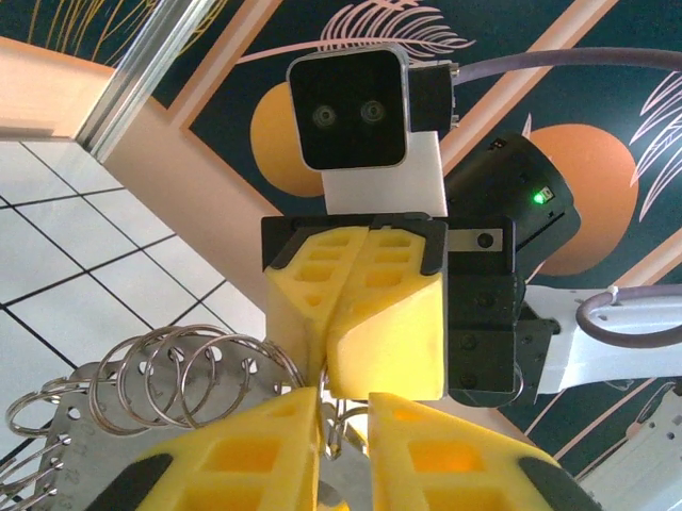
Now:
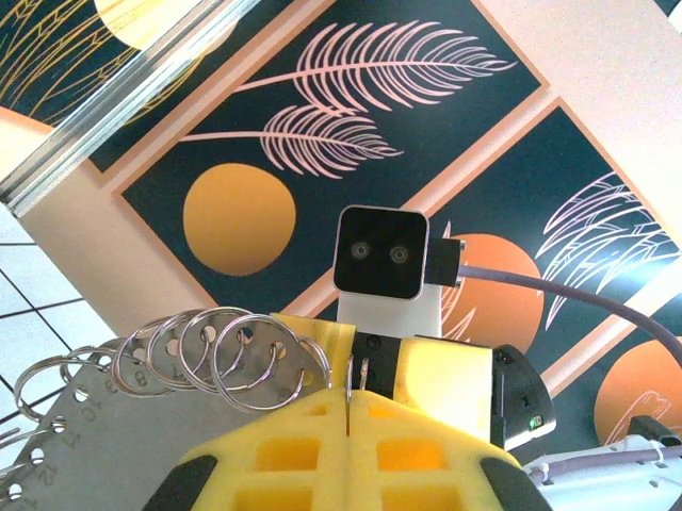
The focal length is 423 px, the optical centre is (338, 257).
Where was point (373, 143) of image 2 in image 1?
[440, 35]
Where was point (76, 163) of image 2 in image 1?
[141, 102]
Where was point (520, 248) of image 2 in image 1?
[612, 135]
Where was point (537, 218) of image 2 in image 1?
[634, 98]
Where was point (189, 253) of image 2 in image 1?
[263, 181]
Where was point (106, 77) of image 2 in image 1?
[153, 4]
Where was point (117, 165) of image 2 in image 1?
[180, 99]
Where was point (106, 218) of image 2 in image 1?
[179, 155]
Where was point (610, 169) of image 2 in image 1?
out of view
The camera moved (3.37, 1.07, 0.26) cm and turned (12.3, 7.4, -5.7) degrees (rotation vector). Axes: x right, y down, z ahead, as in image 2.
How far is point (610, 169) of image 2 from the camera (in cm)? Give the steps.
Same point in image 1: out of view, so can't triangulate
Estimated depth ≈ 65.7 cm
